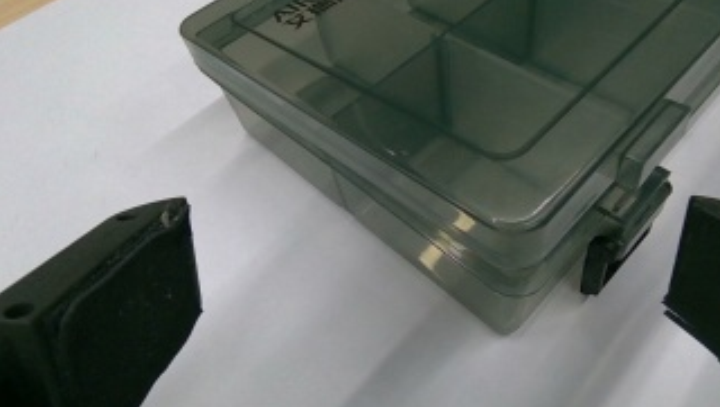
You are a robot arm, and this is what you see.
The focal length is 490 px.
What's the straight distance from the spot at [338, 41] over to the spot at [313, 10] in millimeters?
22 millimeters.
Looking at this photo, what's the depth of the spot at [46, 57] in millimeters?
253 millimeters.
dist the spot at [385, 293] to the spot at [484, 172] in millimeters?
62 millimeters.
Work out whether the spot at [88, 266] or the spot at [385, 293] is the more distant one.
The spot at [385, 293].
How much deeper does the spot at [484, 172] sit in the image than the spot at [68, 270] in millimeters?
23 millimeters.
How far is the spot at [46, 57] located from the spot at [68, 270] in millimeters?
230 millimeters.
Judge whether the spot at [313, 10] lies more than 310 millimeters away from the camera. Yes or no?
No.
